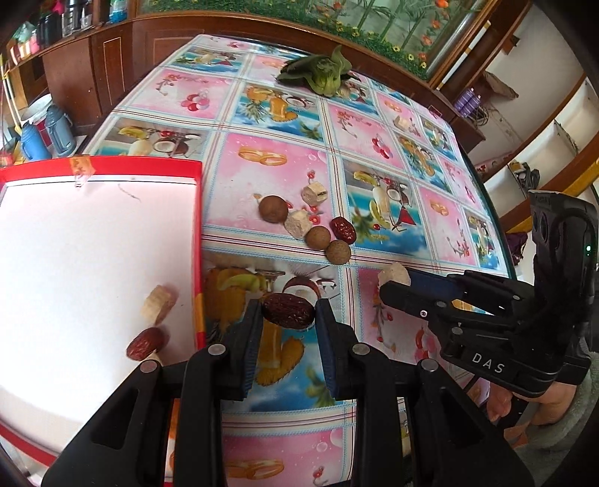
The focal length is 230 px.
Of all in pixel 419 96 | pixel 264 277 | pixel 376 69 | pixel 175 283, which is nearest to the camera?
pixel 175 283

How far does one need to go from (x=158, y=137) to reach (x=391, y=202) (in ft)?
0.967

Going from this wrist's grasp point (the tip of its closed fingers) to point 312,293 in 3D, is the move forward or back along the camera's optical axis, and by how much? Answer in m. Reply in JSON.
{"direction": "forward", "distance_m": 0.060}

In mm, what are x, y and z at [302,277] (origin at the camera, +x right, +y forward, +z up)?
(12, 194, -27)

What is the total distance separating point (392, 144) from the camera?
0.348 metres

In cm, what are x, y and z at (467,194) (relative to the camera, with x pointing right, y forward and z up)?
(41.2, 40.0, 11.8)

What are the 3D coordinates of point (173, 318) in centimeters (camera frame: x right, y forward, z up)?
(-8.1, 14.3, -5.2)

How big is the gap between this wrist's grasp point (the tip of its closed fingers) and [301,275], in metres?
0.066

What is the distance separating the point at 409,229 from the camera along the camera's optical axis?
0.268m

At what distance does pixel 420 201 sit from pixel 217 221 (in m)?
0.286

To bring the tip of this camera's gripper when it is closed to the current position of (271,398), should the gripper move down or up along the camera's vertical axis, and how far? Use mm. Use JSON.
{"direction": "down", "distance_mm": 79}

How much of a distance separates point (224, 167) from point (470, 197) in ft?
1.708

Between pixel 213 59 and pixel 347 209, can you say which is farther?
pixel 213 59

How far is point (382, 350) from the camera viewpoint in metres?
0.186

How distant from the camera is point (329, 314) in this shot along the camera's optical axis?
102 mm

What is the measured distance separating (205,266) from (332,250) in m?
0.107

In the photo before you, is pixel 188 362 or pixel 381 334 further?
pixel 381 334

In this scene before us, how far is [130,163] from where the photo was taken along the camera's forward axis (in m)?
0.155

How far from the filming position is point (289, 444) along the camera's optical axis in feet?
0.424

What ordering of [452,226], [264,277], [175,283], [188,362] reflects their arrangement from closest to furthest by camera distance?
[188,362], [175,283], [264,277], [452,226]

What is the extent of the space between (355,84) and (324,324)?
53.4 cm

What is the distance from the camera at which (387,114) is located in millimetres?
413

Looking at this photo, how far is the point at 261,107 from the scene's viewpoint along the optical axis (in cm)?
28.1

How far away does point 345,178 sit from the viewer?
0.867ft

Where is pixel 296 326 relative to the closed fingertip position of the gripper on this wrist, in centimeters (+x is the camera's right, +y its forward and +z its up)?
(0.5, -1.4, -0.8)

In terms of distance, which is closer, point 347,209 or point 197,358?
point 197,358

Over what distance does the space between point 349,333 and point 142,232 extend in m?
0.166
